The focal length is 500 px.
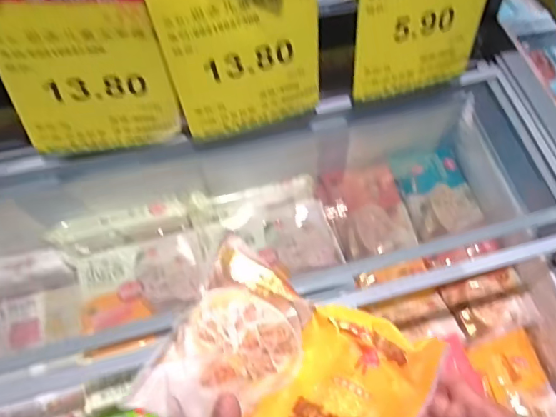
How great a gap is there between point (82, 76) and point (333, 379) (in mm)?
540

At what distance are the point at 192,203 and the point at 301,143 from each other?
24.4 centimetres

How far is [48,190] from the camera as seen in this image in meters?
0.965

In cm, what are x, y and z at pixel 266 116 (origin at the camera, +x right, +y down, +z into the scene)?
(-1.4, -14.5, 81.2)

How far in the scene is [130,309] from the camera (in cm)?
97.9

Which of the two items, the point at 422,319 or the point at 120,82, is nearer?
the point at 120,82

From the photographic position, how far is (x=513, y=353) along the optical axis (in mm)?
882

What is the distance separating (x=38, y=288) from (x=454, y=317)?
82.5 cm

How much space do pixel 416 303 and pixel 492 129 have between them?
365 mm

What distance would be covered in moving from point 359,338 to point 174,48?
0.466 m

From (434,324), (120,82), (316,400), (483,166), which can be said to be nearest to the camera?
(316,400)

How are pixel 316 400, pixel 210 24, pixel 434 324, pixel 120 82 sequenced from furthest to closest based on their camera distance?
pixel 434 324 > pixel 120 82 > pixel 210 24 > pixel 316 400

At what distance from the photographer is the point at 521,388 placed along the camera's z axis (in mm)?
845

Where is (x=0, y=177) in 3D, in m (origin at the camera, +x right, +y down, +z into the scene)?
(-0.459, -0.050, 0.921)

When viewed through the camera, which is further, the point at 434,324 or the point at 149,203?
the point at 149,203

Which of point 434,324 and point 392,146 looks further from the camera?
point 392,146

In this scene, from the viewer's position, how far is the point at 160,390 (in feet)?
1.310

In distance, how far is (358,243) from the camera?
0.977 metres

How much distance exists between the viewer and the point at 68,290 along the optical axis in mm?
1089

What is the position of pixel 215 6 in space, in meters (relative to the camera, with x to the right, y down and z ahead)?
(-0.073, -0.247, 0.648)

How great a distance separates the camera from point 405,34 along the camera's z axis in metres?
0.746

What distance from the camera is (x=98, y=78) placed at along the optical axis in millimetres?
723

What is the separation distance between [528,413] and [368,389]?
60.9cm
